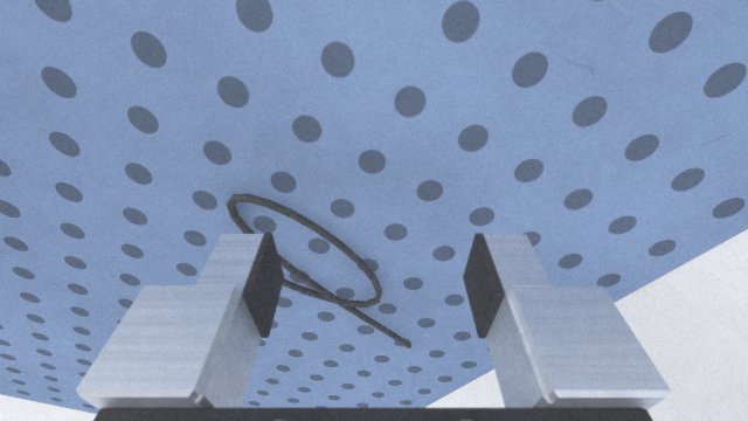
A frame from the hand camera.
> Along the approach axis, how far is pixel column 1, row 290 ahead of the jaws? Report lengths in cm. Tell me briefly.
3.3 centimetres from the fingertips.
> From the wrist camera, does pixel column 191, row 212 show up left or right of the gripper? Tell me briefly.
My answer: left.
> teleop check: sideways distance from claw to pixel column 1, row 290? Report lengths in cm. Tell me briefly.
About 20.4 centimetres left.
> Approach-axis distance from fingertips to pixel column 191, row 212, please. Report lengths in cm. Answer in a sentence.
Pixel column 191, row 212 is 2.8 centimetres ahead.
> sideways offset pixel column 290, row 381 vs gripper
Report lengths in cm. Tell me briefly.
Something like 6.1 centimetres left.
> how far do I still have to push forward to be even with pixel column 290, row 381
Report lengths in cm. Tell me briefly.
2.4 centimetres or so.
